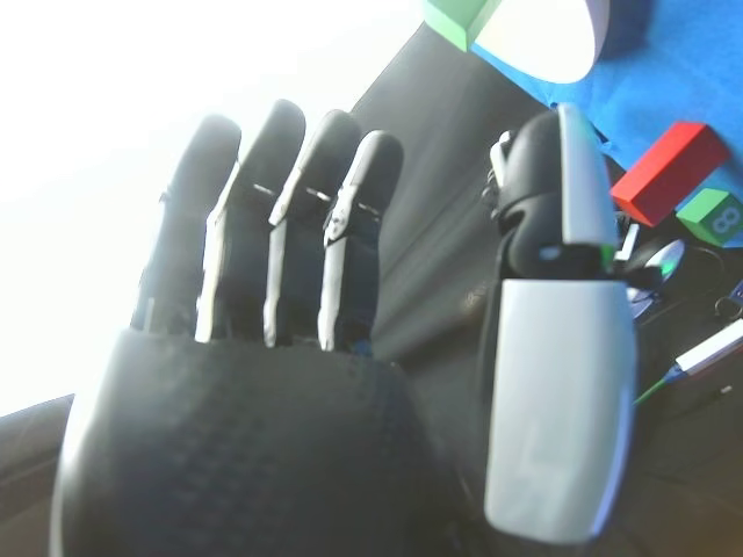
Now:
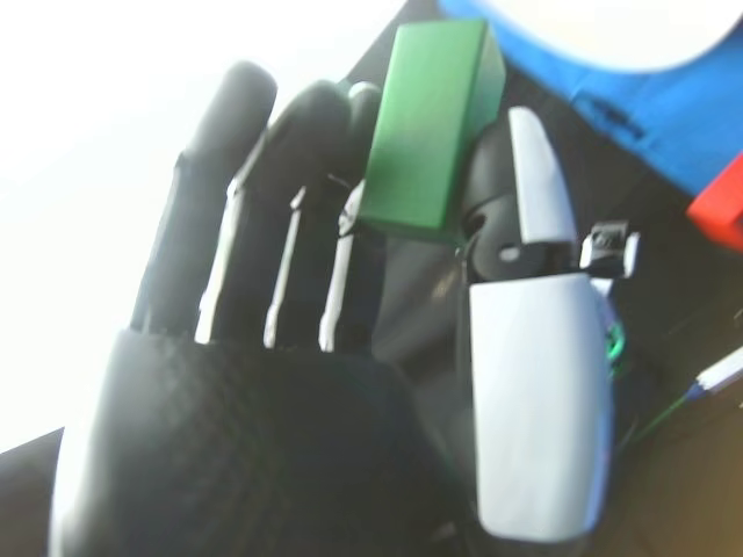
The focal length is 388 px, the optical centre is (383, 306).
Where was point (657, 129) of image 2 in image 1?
[613, 134]
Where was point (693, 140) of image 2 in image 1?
[640, 142]
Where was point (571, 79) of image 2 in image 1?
[546, 93]
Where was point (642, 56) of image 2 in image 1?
[565, 76]
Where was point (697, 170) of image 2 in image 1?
hidden
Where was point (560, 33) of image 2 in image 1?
[519, 59]
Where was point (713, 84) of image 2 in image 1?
[635, 96]
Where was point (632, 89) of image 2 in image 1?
[588, 101]
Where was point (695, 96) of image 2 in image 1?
[628, 106]
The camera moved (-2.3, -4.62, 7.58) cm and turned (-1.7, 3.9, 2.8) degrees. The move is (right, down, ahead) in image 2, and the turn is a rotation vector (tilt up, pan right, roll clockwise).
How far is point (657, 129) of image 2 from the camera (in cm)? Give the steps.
Match in image 1: (613, 134)
Lens distortion: too large to triangulate
Depth by eye ≈ 27.6 cm
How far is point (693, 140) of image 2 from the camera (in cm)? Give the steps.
Match in image 1: (640, 142)
Lens distortion: too large to triangulate
Depth by eye ≈ 25.6 cm
